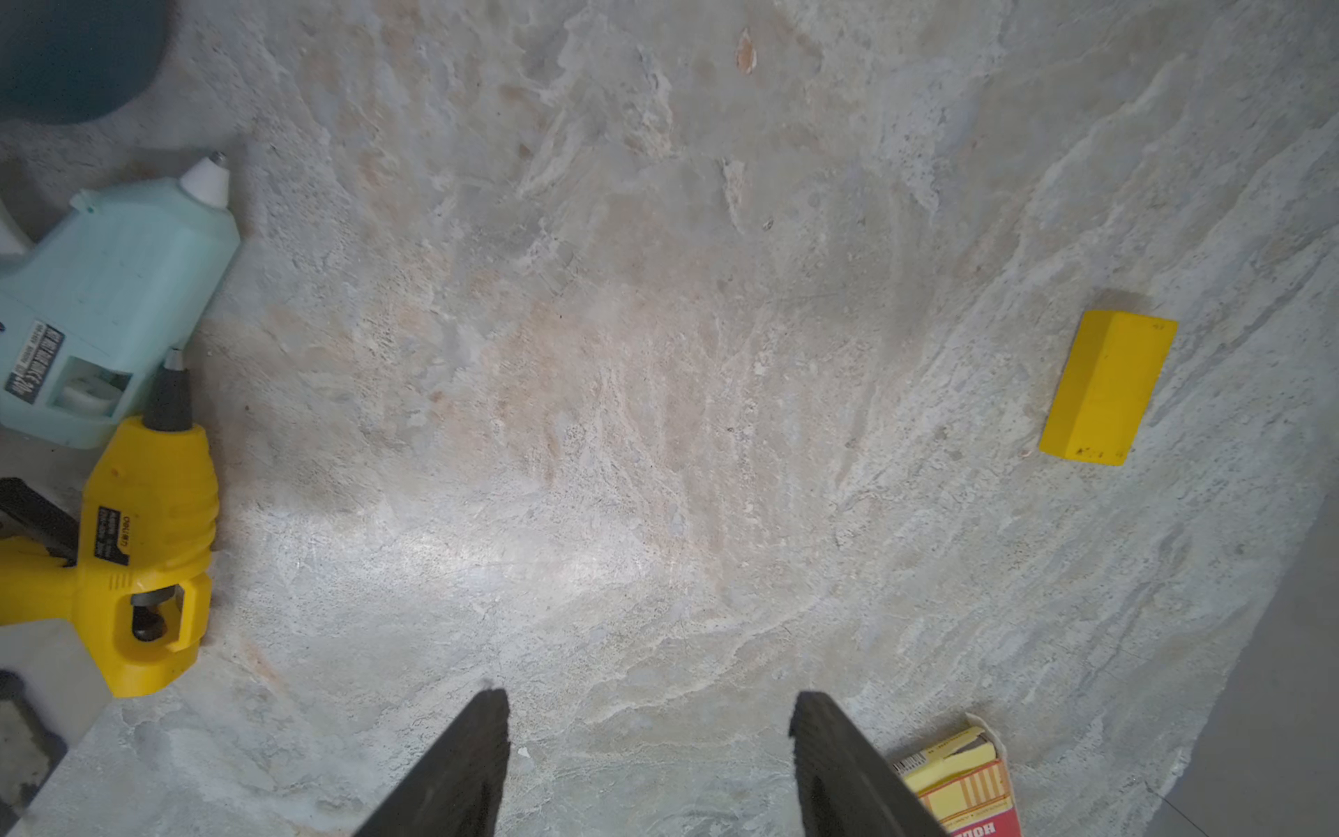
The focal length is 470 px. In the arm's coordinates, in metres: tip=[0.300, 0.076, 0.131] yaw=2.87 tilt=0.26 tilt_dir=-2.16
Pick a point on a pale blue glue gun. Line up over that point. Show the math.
Pale blue glue gun: at (104, 294)
Spot straight below the gripper: (630, 504)
Error right in the image ≈ -0.175 m
Error up in the image ≈ 0.081 m
Image right, in the arm's axes = (cos(yaw), sin(yaw)) = (cos(2.87), sin(2.87)) = (-0.963, 0.268)
Image up, in the arm's axes = (-sin(yaw), cos(yaw)) = (-0.268, -0.963)
Move = error right × image right + error up × image up = -0.175 × (-0.963, 0.268) + 0.081 × (-0.268, -0.963) = (0.147, -0.125) m
Target = tip + move = (0.300, 0.076) + (0.147, -0.125) = (0.447, -0.049) m
Length of the move = √(0.147² + (-0.125)²) = 0.193 m
Already lined up (within 0.02 m)? 0.193 ≥ 0.02, so no
